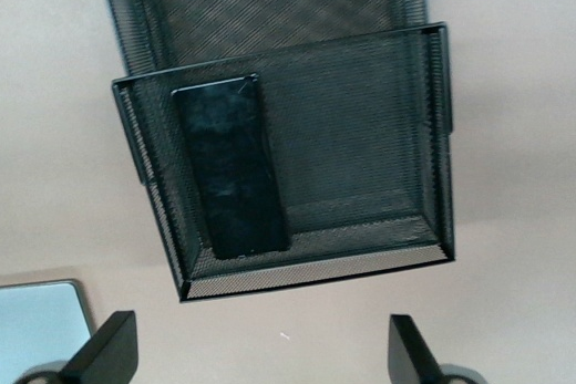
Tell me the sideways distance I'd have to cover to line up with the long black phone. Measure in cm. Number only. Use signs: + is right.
-4.1

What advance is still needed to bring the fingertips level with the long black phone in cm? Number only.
19.6

